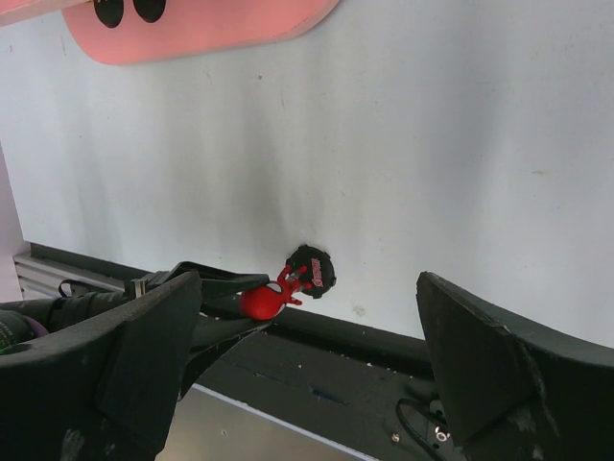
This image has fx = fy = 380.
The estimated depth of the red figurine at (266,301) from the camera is 33.0 cm.
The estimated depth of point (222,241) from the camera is 45.9 cm.
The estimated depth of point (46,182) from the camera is 62.3 cm.
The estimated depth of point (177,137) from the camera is 45.3 cm.
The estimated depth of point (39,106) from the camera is 57.7 cm.
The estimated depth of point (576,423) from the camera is 6.0 cm.
